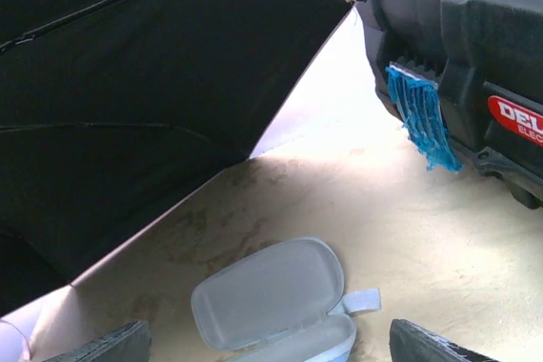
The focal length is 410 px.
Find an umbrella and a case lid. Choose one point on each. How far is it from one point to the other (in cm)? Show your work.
Umbrella: at (95, 121), depth ≈ 52.1 cm
Case lid: at (275, 291), depth ≈ 44.4 cm
Difference in the image plane ≈ 30.5 cm
Depth difference = 52.1 - 44.4 = 7.7 cm
Distance = √(difference in the image plane² + depth difference²) = √(30.5² + 7.7²) = 31.5 cm
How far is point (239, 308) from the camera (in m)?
0.458
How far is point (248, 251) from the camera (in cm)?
54.3
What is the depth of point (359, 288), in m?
0.410
